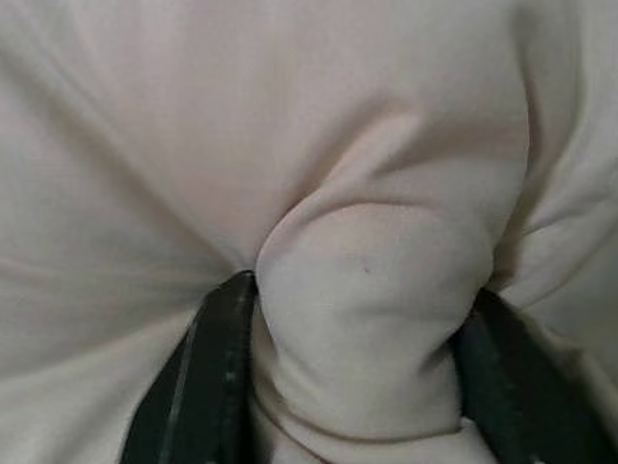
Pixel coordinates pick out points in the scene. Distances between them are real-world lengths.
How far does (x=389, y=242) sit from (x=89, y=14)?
0.174ft

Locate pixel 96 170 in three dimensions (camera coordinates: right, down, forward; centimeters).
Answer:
(-3.3, -0.9, 8.7)

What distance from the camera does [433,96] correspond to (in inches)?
2.91

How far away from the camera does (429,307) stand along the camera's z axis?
77mm

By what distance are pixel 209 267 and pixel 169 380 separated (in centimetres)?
2.5

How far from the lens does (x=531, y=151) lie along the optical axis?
0.090m

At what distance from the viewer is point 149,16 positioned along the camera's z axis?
0.078 m

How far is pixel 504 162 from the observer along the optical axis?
84mm

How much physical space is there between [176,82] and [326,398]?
0.048 m

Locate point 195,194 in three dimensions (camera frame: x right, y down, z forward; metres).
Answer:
(-0.018, -0.006, 0.088)

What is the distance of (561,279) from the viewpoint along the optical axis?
0.321 ft

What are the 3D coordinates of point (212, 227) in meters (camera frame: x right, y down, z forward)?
(-0.015, -0.001, 0.091)

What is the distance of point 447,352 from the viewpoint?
82mm

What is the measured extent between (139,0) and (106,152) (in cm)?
2.3

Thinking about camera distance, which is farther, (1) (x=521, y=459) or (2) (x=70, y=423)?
(2) (x=70, y=423)

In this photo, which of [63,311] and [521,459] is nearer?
[521,459]

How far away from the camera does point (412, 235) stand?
75 millimetres

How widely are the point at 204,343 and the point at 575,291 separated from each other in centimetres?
6.5

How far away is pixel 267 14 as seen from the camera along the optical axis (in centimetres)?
7.5
